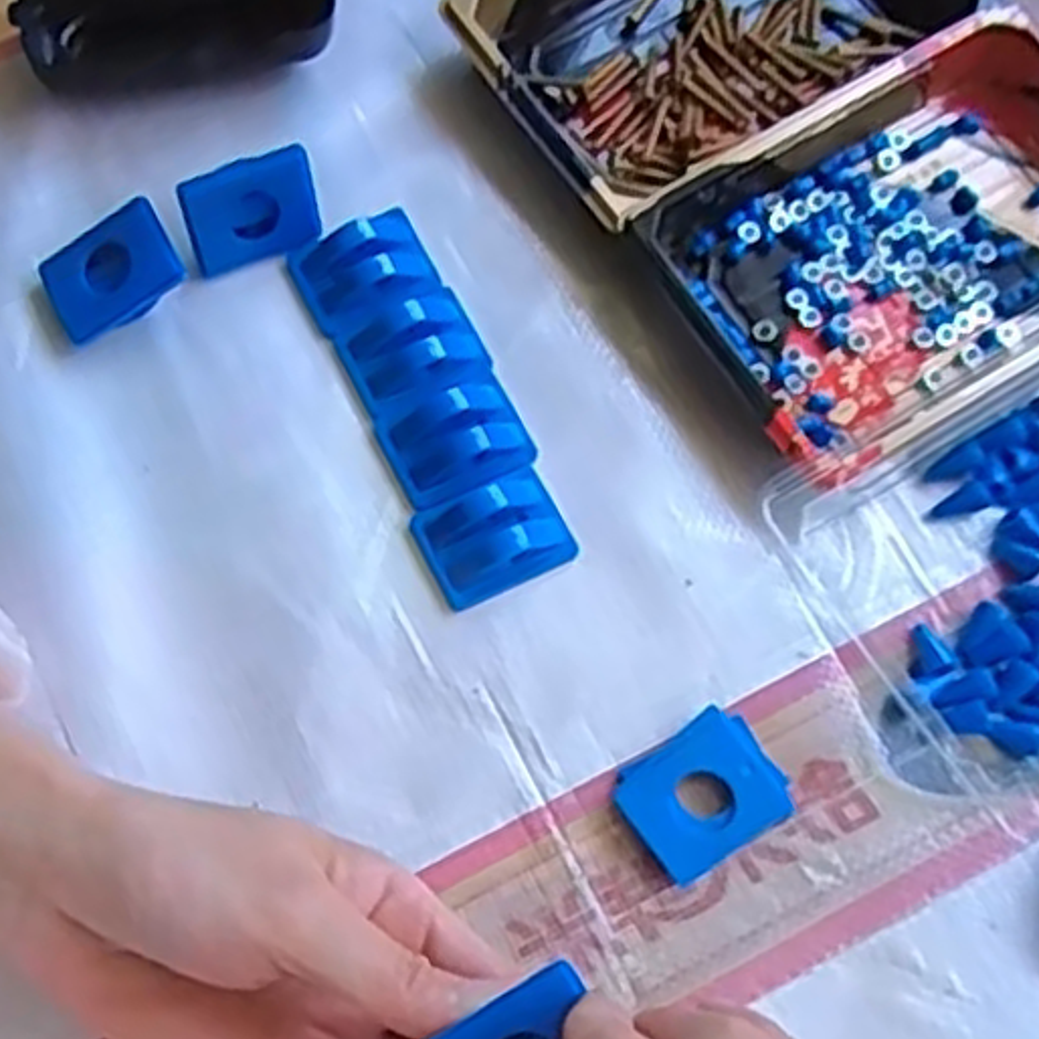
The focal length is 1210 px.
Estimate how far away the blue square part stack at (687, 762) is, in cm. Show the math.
Endpoints: (641, 844), (766, 752)
Real size ≈ 4.5 cm
Size in pixels = sqrt((766 - 641)^2 + (844 - 752)^2) = 155 px
Distance = focal length * real size / size in pixels = 1210 * 4.5 / 155 = 35.1 cm
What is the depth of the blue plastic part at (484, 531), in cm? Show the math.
Endpoints: (427, 568), (557, 509)
Real size ≈ 4.4 cm
Size in pixels = sqrt((557 - 427)^2 + (568 - 509)^2) = 143 px
Distance = focal length * real size / size in pixels = 1210 * 4.4 / 143 = 37.2 cm
